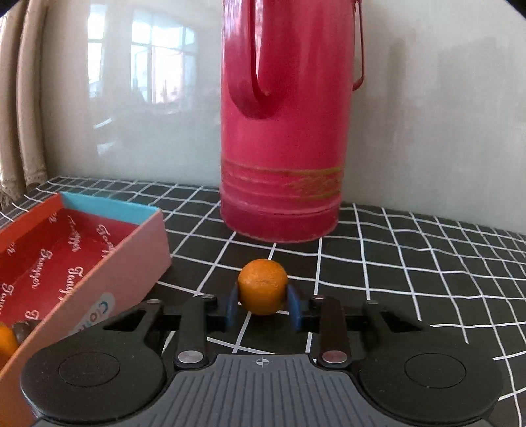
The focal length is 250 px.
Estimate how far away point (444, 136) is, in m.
0.28
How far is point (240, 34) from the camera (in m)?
0.14
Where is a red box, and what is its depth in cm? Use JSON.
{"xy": [79, 260], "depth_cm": 20.3}
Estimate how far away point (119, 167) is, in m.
0.44
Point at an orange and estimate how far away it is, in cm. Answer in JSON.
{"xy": [262, 280], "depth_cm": 13.0}
